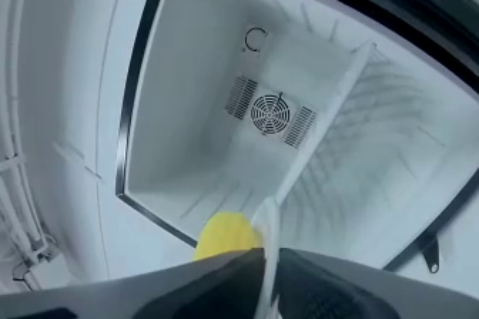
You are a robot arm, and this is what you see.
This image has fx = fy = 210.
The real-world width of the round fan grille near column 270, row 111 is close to 8 cm.
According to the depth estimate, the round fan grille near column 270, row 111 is 43 cm from the camera.
